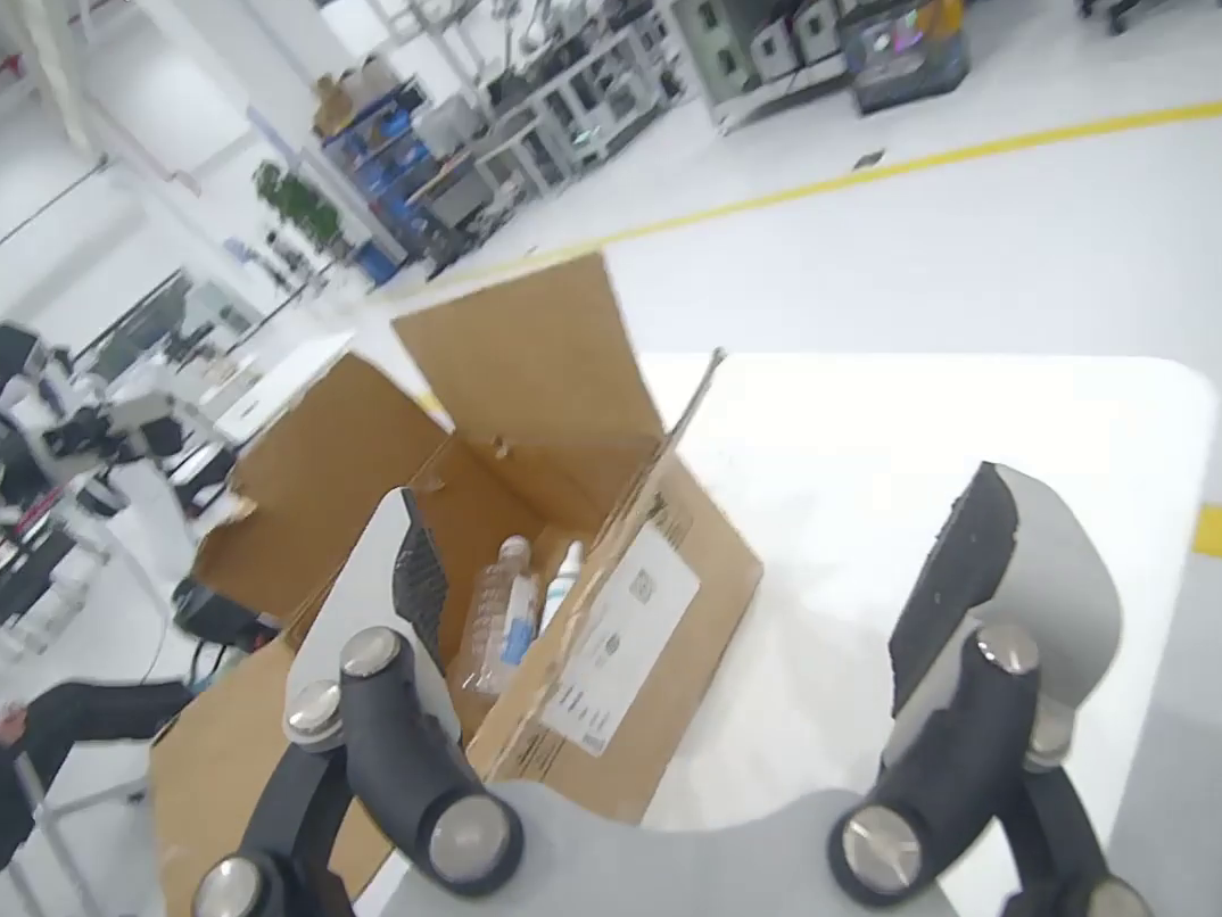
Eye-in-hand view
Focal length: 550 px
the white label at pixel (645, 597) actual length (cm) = 13
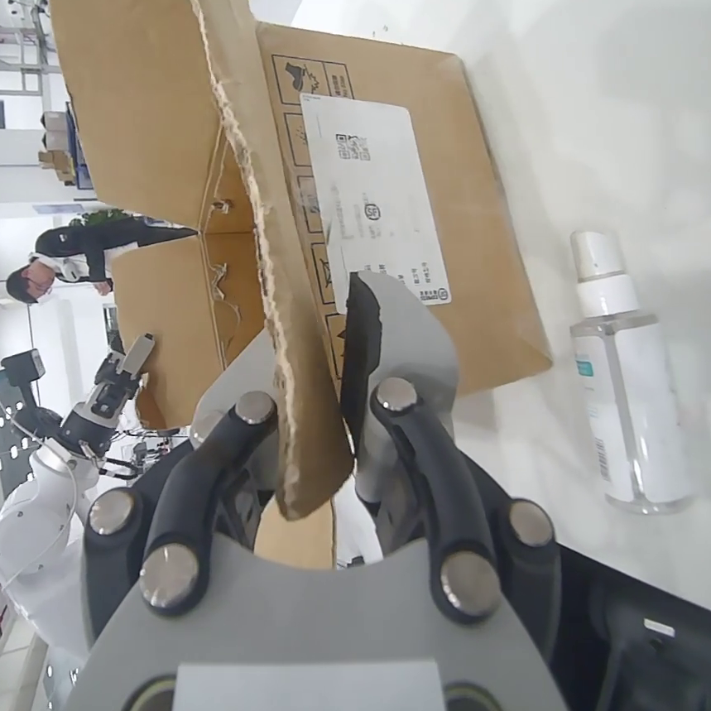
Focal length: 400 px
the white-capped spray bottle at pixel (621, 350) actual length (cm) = 14
